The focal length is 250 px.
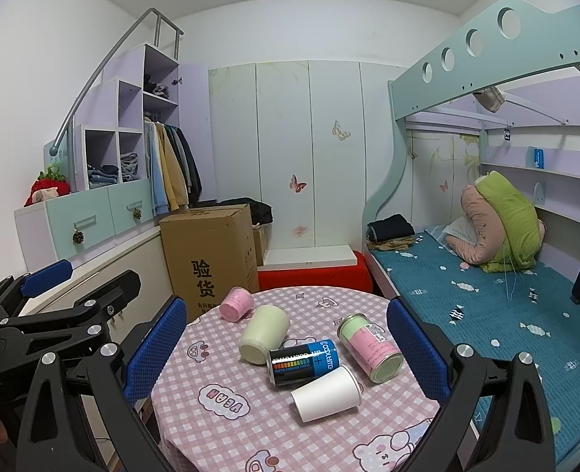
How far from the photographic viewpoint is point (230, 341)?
19.52 inches

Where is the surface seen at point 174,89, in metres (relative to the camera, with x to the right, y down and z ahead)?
(-0.889, -1.124, 1.538)

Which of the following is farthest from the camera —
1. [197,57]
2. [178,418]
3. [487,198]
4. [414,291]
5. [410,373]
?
[197,57]

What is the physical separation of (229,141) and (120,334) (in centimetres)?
149.0

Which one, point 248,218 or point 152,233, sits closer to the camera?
point 152,233

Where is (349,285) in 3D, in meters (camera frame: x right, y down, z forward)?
(0.399, 0.333, 1.624)

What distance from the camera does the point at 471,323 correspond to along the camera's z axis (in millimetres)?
783

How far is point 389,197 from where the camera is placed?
1812mm

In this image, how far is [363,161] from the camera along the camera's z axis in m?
1.77

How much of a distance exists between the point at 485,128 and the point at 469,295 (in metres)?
1.60

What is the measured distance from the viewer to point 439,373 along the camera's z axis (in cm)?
6.3

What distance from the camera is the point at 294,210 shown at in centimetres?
189.2

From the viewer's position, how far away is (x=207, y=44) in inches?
59.44

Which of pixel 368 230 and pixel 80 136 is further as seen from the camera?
pixel 368 230

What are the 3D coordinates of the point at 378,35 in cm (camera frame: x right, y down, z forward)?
(74.9, -164.4, 146.2)

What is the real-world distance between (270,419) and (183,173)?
1.55 metres

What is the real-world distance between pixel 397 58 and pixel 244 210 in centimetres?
173.7

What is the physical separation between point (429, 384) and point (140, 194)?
1.44 meters

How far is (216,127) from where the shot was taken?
1.72 meters

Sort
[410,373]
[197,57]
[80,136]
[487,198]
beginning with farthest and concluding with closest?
[197,57]
[487,198]
[80,136]
[410,373]

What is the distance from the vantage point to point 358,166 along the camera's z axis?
1783 mm

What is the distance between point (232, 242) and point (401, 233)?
44.66 inches
